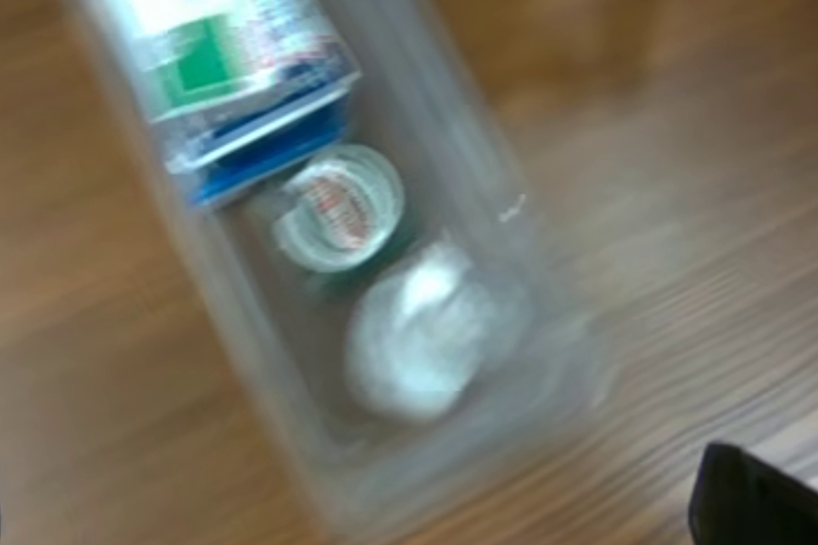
Question: What is the Euclidean distance from the gripper fingertips to the container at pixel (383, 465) in cm? Tell me briefly.
Answer: The container sits 29.2 centimetres from the gripper's fingertips.

